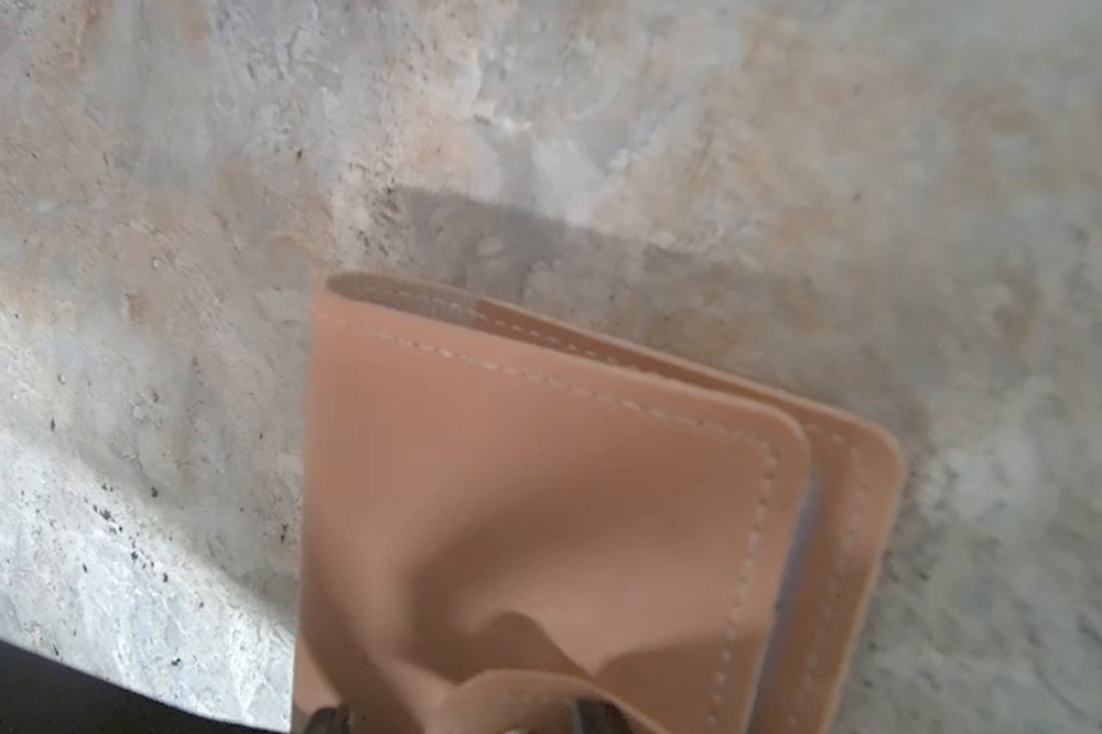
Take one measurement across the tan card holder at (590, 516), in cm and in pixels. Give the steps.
Actual size ≈ 7.8 cm
Edges: (300, 602), (858, 628)
Size in pixels = √((858 − 300)² + (628 − 602)²) = 559 px
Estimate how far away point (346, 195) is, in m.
0.128
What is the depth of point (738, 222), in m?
0.092
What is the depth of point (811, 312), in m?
0.089
